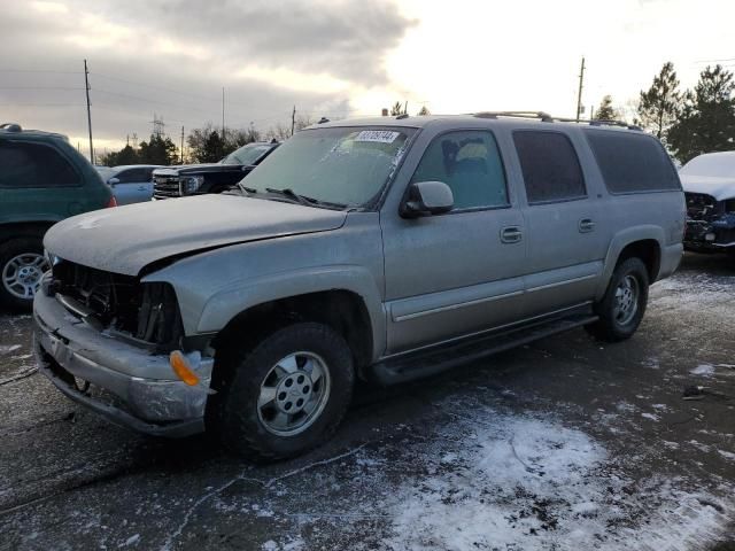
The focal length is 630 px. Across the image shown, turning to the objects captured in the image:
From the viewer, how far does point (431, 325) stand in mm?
3932

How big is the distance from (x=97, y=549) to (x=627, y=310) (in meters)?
4.87

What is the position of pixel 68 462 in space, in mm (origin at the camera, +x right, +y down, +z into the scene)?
(-1597, 996, 3348)

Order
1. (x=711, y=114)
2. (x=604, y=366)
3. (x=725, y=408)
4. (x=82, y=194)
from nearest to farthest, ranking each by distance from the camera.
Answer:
1. (x=725, y=408)
2. (x=604, y=366)
3. (x=82, y=194)
4. (x=711, y=114)

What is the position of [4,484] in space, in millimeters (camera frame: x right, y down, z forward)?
(-1797, 1036, 3102)

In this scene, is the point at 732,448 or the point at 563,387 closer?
the point at 732,448

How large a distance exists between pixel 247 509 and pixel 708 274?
28.9 feet

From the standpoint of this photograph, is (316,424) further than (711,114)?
No

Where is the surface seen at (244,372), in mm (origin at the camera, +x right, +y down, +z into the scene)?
(-610, 480, 3100)

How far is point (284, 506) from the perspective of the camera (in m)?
3.00

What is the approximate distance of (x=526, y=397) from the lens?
445 cm

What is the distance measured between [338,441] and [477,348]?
1.20 metres

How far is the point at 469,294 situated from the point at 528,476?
4.05 ft

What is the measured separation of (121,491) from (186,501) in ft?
1.13

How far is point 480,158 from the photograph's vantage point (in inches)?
169

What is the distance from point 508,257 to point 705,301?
4.69 metres

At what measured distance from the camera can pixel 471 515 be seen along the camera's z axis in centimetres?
295

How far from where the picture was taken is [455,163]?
4121 millimetres

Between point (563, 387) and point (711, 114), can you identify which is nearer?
point (563, 387)

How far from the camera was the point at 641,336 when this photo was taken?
611 centimetres

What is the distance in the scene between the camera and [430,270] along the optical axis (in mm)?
3836

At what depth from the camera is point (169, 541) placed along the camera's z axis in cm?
272

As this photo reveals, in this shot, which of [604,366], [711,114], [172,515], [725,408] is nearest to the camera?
[172,515]
